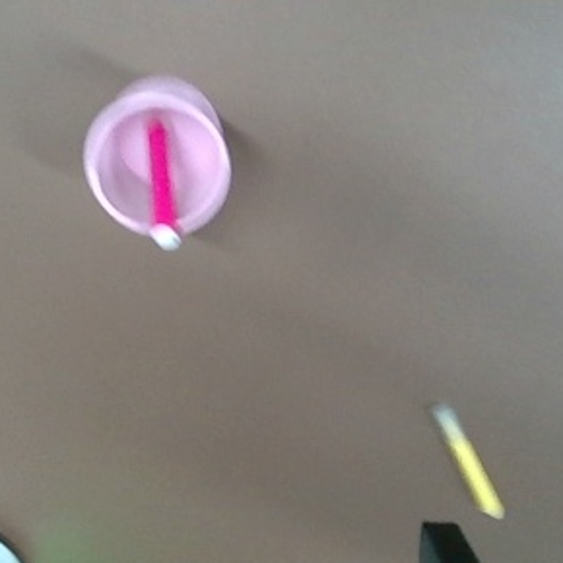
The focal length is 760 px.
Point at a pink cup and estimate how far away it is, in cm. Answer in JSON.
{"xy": [204, 185], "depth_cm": 53.8}
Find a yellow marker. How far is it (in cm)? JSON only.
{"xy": [476, 476], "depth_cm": 69.5}
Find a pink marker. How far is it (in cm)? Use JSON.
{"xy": [165, 224], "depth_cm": 48.5}
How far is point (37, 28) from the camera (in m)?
0.54
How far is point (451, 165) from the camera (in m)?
0.59
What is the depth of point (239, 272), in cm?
61.7
